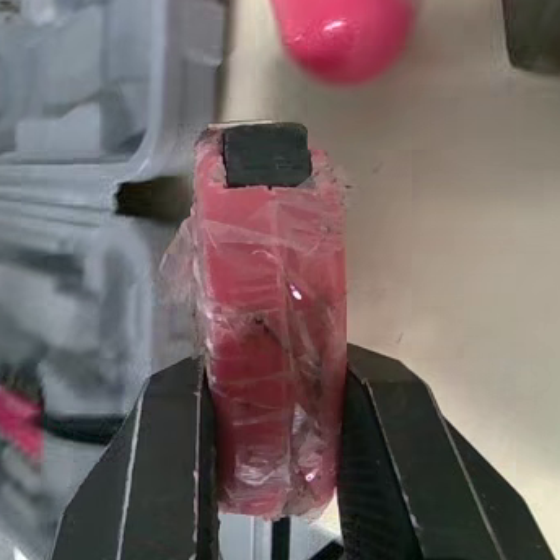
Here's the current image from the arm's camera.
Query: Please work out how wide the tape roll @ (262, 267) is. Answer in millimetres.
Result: Roughly 18 millimetres.
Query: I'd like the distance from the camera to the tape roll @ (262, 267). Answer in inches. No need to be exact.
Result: Roughly 3 inches.
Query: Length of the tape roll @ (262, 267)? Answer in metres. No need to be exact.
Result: Roughly 0.05 metres.
